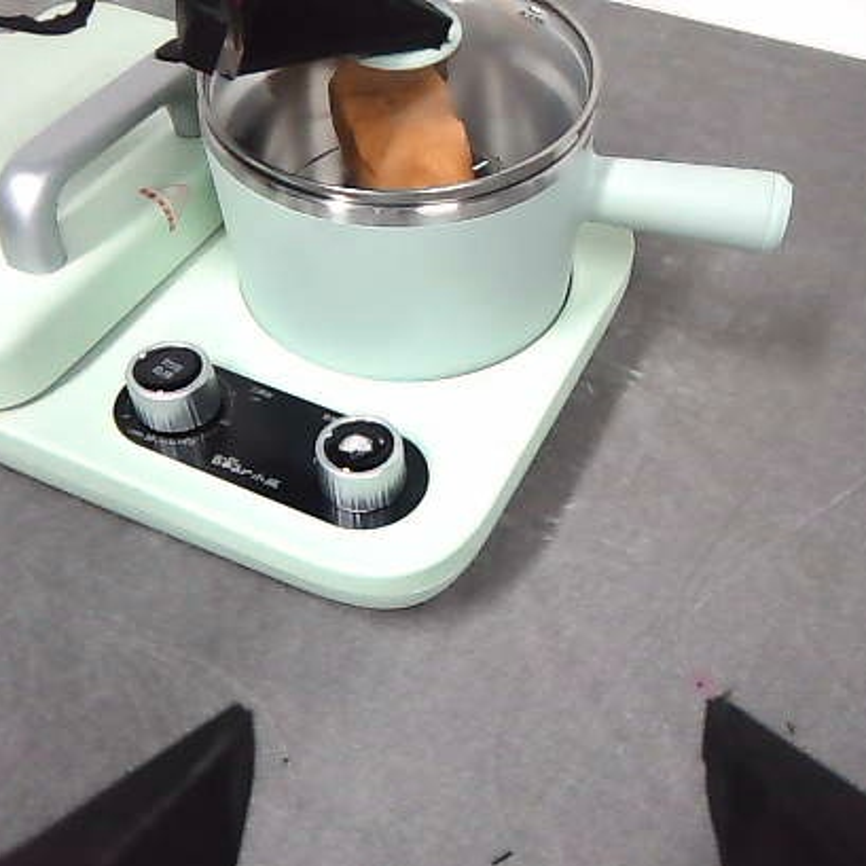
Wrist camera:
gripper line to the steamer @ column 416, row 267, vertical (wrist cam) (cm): 2.6 up
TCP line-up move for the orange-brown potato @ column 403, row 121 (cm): 2.8 to the left / 7.6 up
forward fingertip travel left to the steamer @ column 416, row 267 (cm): 25.8
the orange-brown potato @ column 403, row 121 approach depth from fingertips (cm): 30.1
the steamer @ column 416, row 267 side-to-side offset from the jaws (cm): 2.2 to the left
